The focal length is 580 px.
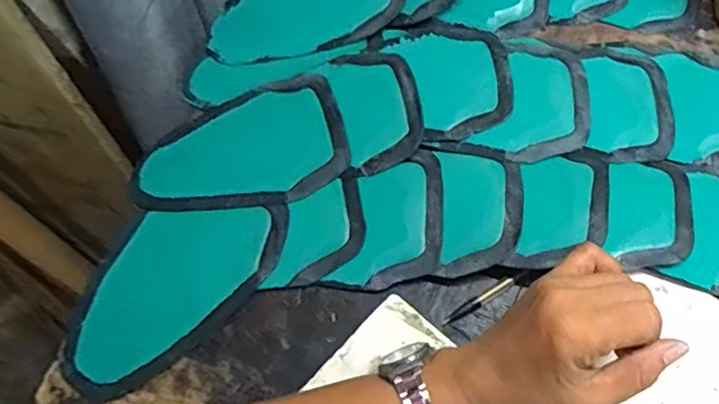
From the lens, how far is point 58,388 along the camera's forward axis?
0.41m

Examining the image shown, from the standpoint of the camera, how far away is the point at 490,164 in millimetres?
420

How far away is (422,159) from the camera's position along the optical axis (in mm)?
434

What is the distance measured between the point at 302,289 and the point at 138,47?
0.30m

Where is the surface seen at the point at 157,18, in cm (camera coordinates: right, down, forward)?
(-17.0, -16.0, 56.9)

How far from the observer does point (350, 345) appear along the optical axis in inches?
14.67

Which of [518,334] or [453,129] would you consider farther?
[453,129]

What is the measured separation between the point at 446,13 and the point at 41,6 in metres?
0.36

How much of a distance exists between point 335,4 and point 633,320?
358 mm

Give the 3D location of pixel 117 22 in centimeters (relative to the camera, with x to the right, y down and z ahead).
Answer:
(-20.2, -15.4, 56.9)

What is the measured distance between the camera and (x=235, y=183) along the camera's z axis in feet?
1.47

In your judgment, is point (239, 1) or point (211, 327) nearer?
point (211, 327)

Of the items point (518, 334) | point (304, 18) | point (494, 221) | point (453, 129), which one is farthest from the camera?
point (304, 18)

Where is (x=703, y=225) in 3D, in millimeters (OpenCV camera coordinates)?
(232, 15, 353)

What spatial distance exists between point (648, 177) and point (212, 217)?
0.32 meters

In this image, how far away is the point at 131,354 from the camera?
410 millimetres

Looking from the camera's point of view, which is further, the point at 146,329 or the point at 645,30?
the point at 645,30

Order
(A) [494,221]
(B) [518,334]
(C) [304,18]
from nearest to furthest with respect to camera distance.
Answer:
(B) [518,334] < (A) [494,221] < (C) [304,18]

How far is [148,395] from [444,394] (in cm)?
20.5

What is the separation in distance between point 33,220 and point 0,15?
1.555 feet

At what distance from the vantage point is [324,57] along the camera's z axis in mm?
489

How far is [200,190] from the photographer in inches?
17.89

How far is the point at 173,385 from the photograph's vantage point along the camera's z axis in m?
0.40
